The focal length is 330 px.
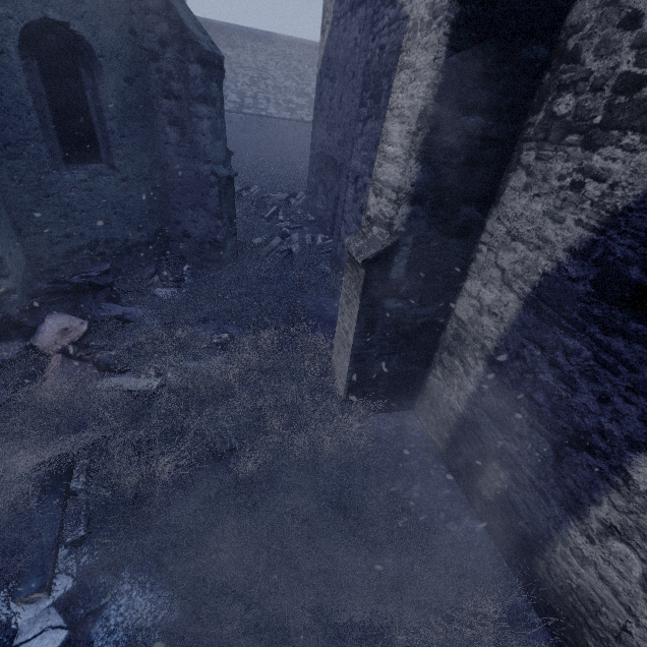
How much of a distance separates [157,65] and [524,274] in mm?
6538

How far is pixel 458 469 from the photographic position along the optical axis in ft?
12.4

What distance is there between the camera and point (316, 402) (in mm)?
4262

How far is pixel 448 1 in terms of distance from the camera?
223 cm

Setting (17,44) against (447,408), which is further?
(17,44)

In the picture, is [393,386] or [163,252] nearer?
[393,386]

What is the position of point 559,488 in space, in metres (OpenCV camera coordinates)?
(1.89, 1.33, 2.61)

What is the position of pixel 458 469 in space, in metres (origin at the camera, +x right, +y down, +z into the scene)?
(1.57, 1.70, 3.79)

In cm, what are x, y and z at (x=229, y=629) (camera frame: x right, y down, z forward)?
(-69, 225, 239)

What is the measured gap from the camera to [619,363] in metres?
2.18

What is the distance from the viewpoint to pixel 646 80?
78.2 inches

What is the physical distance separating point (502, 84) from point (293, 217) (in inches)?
389

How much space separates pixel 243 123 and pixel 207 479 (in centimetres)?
3062

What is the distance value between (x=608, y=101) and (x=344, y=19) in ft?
29.7

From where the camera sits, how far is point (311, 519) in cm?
313

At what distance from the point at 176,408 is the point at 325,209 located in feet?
29.1

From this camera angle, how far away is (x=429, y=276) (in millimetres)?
3484

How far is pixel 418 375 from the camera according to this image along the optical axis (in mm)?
4345

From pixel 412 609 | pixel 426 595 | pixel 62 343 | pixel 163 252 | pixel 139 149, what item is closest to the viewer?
pixel 412 609

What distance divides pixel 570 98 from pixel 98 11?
6.39 meters

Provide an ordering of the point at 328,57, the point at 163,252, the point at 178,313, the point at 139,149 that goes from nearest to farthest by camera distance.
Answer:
the point at 178,313
the point at 139,149
the point at 163,252
the point at 328,57

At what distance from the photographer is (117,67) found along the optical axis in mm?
5257
